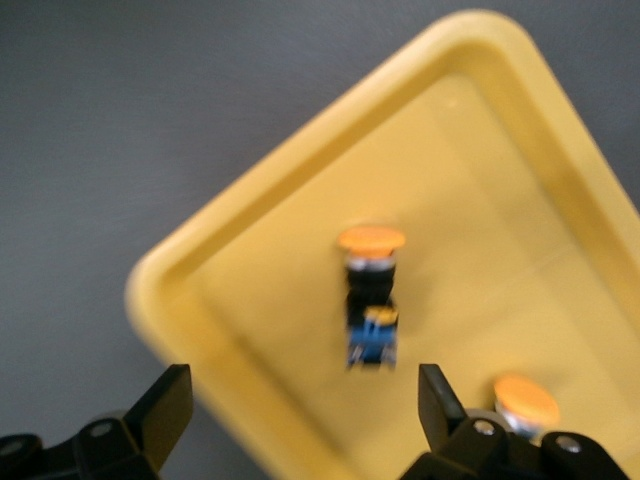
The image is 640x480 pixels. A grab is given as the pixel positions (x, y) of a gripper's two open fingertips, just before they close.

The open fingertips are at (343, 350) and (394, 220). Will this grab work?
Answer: Yes

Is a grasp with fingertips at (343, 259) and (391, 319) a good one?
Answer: No

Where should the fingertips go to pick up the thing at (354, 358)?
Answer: [[327, 290], [408, 289]]

